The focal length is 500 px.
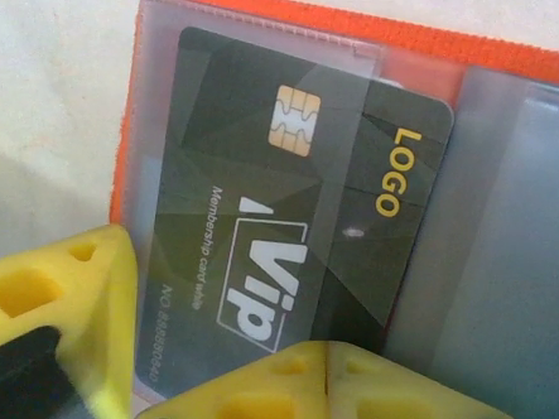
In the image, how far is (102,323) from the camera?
8.6cm

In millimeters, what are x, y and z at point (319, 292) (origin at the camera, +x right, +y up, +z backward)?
(8, -16, -95)

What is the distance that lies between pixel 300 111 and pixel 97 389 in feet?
0.191

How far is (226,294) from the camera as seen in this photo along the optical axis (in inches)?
4.14

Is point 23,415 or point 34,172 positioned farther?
point 34,172

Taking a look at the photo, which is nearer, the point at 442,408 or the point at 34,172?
the point at 442,408

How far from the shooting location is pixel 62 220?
0.138 metres

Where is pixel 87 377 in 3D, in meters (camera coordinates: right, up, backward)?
(-0.030, -0.027, -0.082)

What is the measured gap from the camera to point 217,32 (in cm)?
9.6

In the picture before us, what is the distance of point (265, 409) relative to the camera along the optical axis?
0.245ft

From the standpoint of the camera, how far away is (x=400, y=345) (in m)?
0.091

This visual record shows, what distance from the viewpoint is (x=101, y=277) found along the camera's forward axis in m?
0.091

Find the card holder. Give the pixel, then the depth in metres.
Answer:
(297, 19), 0.089 metres

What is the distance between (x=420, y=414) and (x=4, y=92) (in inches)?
5.18

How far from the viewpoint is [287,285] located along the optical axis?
0.098 metres

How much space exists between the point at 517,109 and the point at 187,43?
6.4 centimetres

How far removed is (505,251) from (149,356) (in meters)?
0.085

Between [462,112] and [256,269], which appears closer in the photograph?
[462,112]

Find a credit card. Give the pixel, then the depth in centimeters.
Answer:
(284, 227), 9.5 centimeters
